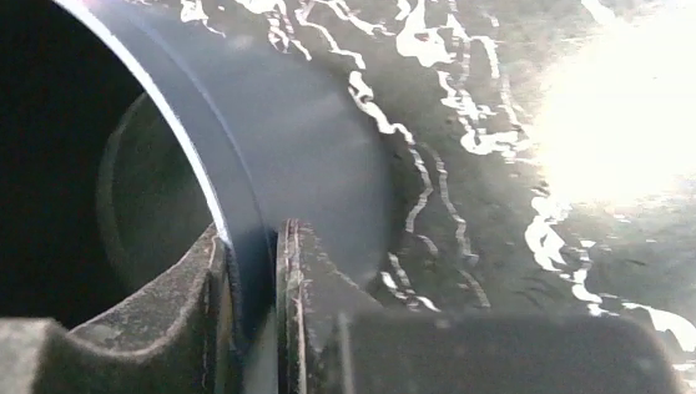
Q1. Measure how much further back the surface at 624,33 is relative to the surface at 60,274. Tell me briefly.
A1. Approximately 9.0 cm.

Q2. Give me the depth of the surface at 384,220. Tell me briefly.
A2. Maybe 37.7 cm.

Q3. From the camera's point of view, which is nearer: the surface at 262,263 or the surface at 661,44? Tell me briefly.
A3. The surface at 262,263 is nearer the lens.

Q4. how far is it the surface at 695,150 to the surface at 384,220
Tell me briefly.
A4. roughly 17.8 cm

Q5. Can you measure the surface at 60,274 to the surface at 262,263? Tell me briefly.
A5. Roughly 14.0 cm.

